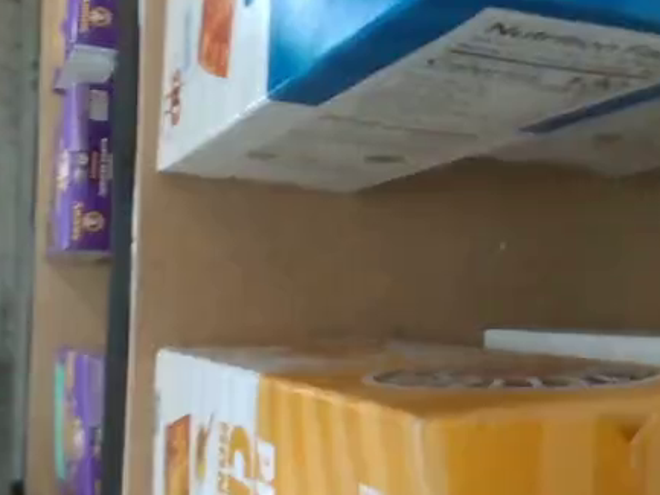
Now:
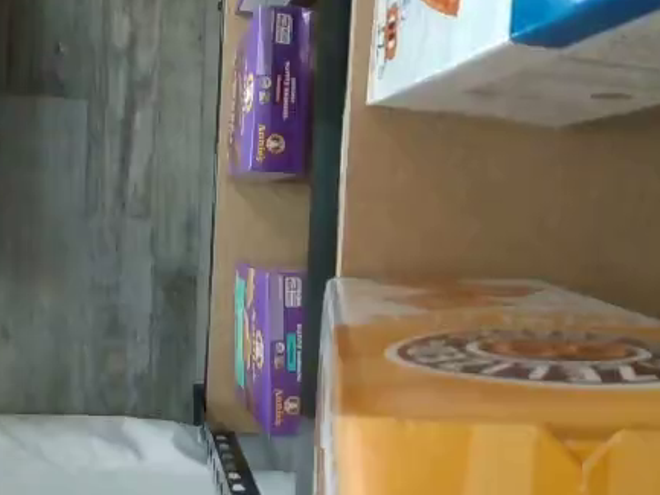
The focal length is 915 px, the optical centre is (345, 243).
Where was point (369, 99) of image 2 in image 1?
[159, 166]
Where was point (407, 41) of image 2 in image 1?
[189, 106]
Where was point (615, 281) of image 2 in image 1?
[412, 340]
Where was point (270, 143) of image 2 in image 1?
[87, 221]
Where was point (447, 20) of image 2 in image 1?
[219, 82]
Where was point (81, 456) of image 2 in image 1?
out of view
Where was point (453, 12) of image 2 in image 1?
[224, 75]
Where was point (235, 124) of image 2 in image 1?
[51, 202]
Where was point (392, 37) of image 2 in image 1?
[176, 102]
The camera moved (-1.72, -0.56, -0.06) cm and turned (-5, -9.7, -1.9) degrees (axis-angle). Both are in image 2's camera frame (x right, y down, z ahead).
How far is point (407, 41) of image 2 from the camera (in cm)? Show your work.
In image 1: (189, 106)
Lens distortion: small
With the camera's turn undone = (189, 106) rotated by (5, 9.7, 1.9) degrees = (350, 23)
Shift in x = 350 - 407 = -57 px
Pixels from centre = 350 - 345 = 5 px
Depth = (focal length * move right - pixels from centre * move ahead) / shift = (915 * (-1.72) - 5 * (-0.06)) / (-57) = (-1573.8 - (-0.3)) / (-57) = -1573.5 / (-57) = 27.6 cm
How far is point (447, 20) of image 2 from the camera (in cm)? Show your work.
In image 1: (219, 82)
Lens distortion: small
With the camera's turn undone = (219, 82) rotated by (5, 9.7, 1.9) degrees = (381, -2)
Shift in x = 381 - 447 = -66 px
Pixels from centre = 381 - 345 = 36 px
Depth = (focal length * move right - pixels from centre * move ahead) / shift = (915 * (-1.72) - 36 * (-0.06)) / (-66) = (-1573.8 - (-2.16)) / (-66) = -1571.64 / (-66) = 23.8 cm
